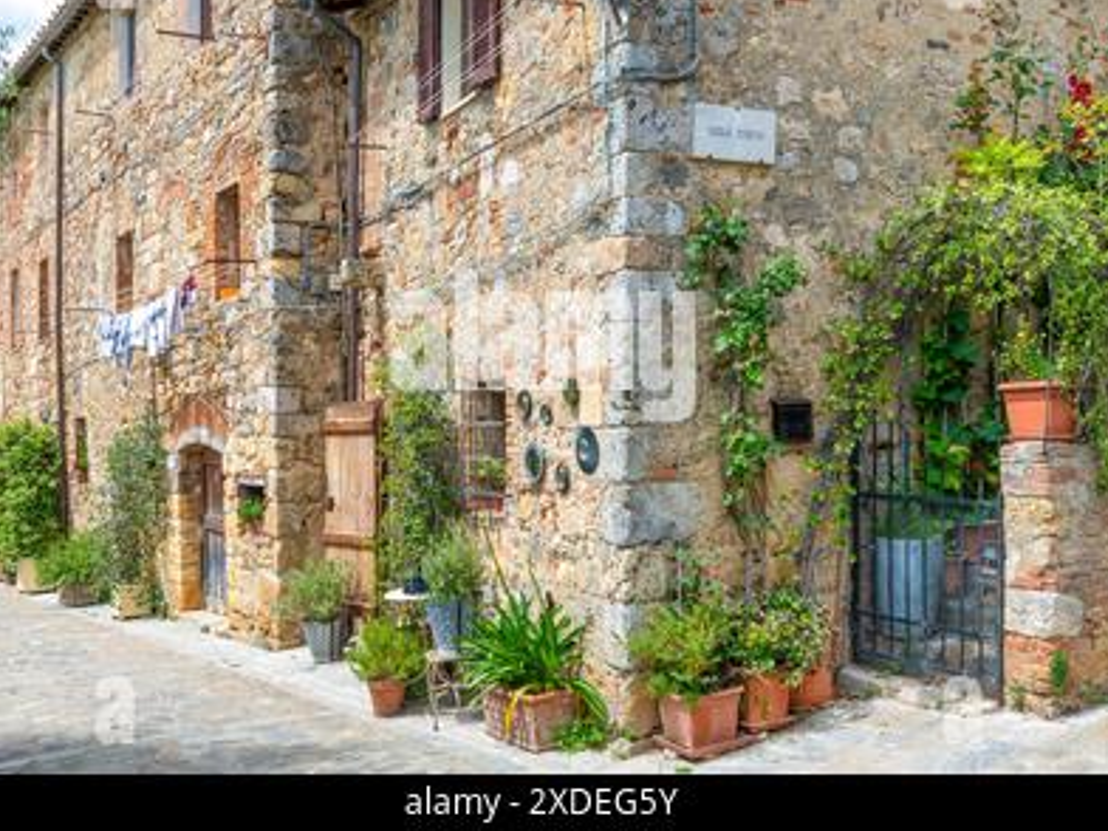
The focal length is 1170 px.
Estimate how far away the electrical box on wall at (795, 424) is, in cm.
651.2
